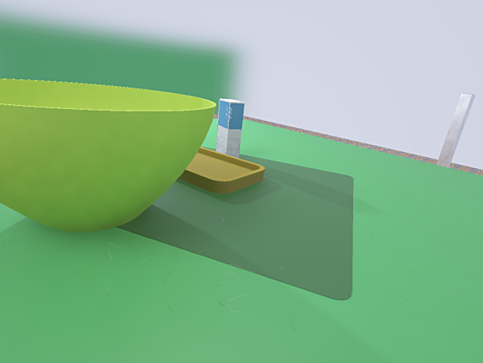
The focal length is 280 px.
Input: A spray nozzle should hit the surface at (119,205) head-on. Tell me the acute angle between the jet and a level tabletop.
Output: About 37°
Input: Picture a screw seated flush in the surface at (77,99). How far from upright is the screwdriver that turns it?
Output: About 73°
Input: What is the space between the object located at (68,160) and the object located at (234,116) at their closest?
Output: About 5.5 in
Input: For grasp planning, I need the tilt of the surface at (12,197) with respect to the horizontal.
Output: About 56°
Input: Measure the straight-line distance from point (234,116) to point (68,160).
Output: About 13.3 in
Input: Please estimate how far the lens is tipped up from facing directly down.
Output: About 70°
